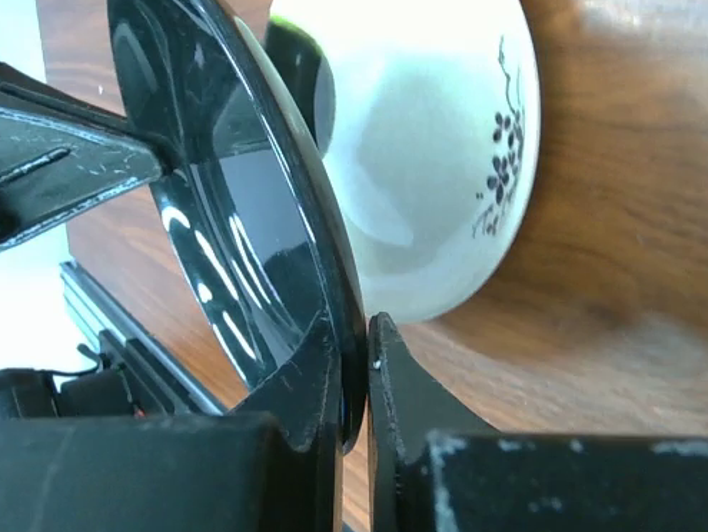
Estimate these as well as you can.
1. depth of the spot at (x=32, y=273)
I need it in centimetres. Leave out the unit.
76.3
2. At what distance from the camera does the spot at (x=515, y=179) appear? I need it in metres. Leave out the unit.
0.167
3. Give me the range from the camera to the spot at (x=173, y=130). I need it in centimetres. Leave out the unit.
20.4
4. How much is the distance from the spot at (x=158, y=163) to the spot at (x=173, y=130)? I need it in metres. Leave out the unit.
0.015
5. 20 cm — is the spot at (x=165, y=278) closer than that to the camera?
no
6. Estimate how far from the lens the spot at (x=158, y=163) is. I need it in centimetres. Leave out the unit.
21.1
